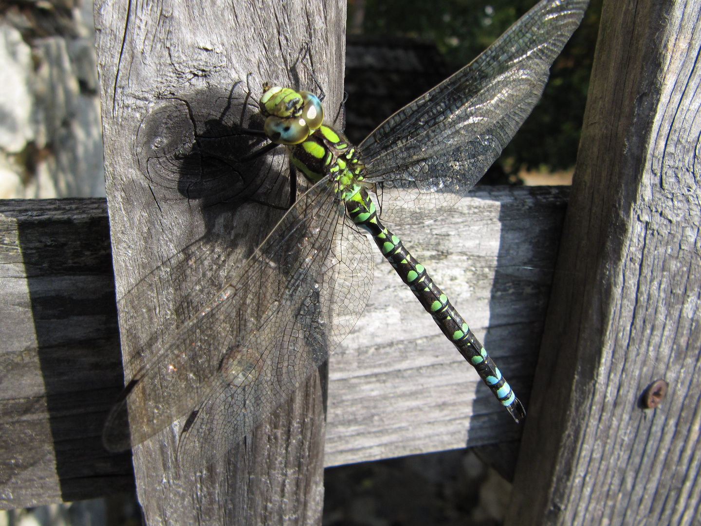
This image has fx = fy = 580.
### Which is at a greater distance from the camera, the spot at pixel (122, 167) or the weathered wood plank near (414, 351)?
weathered wood plank near (414, 351)

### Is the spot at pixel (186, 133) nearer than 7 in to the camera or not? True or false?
true

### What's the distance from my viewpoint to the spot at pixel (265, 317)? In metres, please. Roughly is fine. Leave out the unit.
0.09

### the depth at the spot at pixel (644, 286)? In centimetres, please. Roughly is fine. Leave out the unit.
10

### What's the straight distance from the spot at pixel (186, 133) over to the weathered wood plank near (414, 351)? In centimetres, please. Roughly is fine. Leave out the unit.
6

